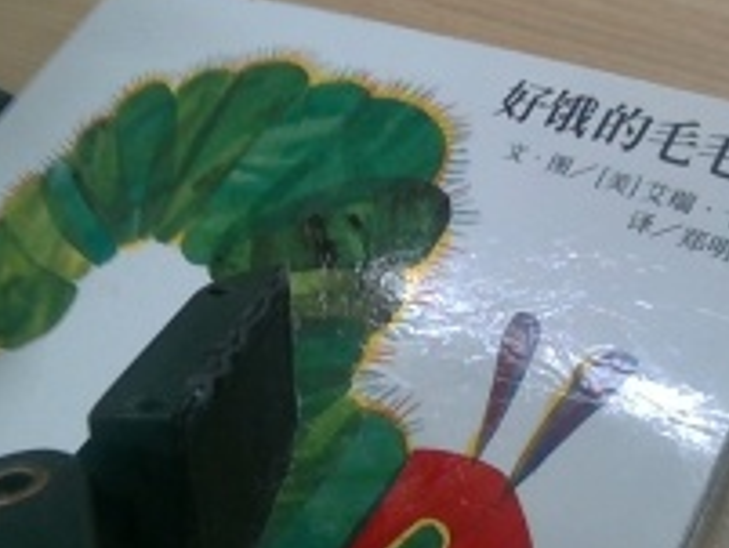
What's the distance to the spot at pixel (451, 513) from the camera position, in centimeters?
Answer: It's about 10.4 centimeters away.
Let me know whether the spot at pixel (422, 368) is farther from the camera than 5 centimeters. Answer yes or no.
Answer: Yes
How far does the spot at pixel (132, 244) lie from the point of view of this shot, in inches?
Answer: Around 6.2 inches.
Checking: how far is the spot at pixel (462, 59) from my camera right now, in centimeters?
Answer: Looks like 14.4 centimeters.
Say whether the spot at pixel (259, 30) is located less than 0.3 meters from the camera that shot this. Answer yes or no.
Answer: Yes
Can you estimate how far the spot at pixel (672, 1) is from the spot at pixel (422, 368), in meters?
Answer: 0.088 meters
